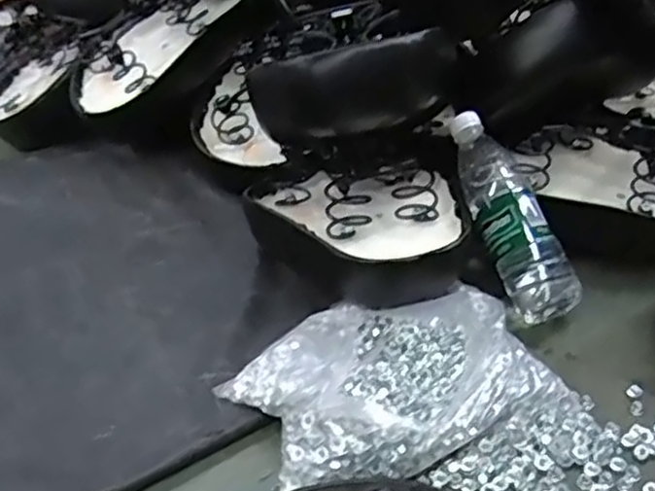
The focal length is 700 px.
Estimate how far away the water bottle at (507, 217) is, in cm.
70.5
